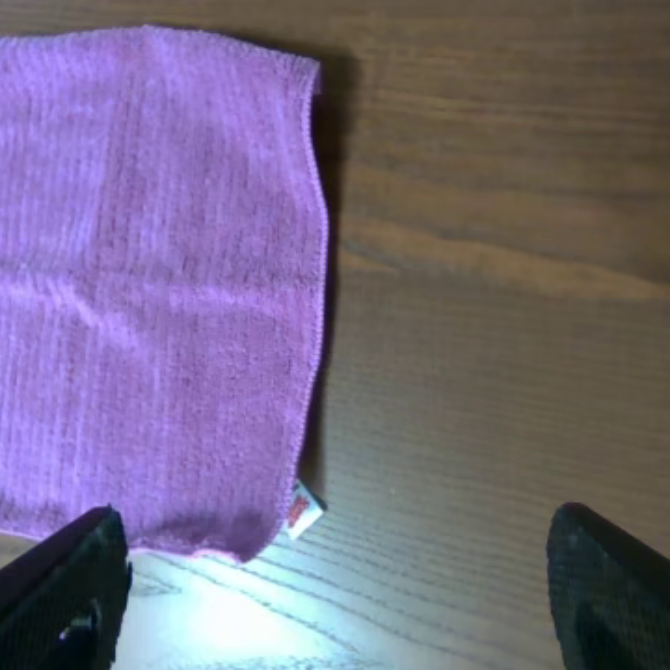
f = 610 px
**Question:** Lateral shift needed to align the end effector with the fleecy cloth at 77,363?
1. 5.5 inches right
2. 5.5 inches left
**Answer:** 2.

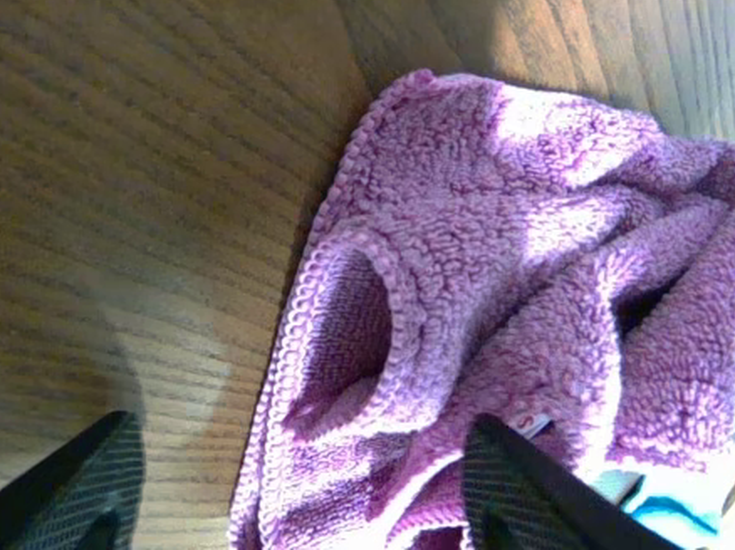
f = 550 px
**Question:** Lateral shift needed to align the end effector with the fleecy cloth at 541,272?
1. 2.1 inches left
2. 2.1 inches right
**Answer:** 2.

